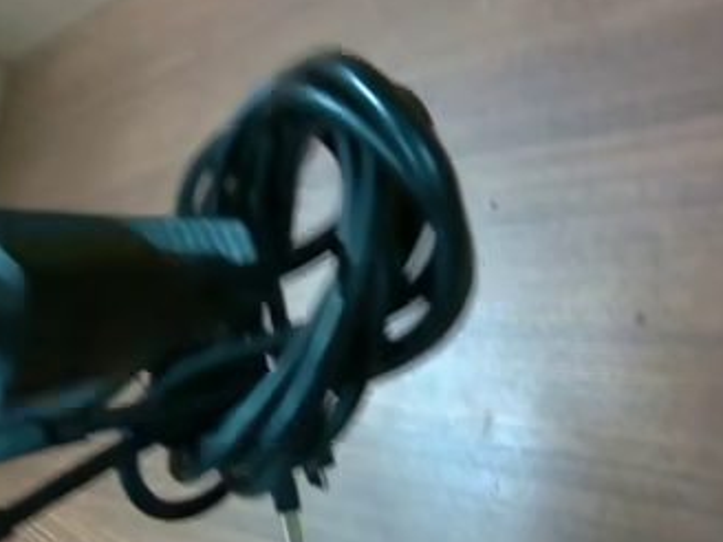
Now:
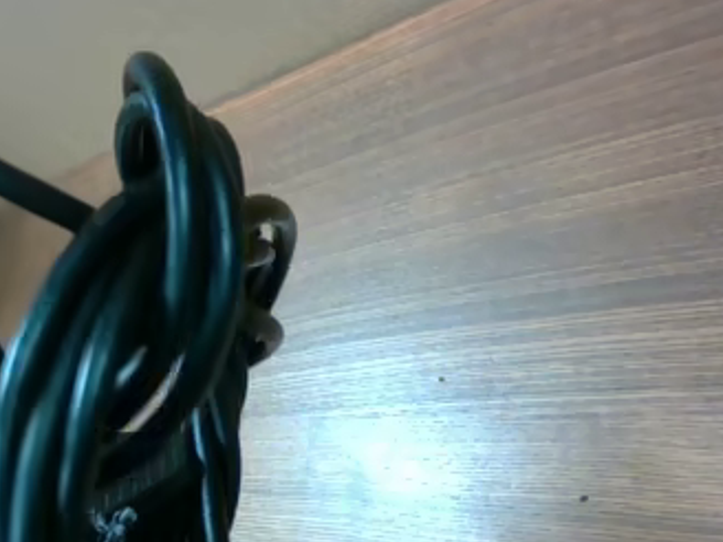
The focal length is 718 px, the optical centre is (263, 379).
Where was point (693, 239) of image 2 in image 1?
out of view
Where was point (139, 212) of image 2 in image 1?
moved
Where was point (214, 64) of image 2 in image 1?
out of view
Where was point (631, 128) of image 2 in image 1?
out of view
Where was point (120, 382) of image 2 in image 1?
moved
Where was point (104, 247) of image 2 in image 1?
moved
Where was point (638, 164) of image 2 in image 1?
out of view
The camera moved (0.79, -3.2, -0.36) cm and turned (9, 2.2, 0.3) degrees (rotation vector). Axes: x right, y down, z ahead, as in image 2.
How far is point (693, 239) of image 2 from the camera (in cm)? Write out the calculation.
Same point in image 1: out of view, so can't triangulate
Depth by eye ≈ 31.8 cm
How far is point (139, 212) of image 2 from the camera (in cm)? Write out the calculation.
Same point in image 1: it moved, so can't triangulate
Depth by eye ≈ 10.8 cm
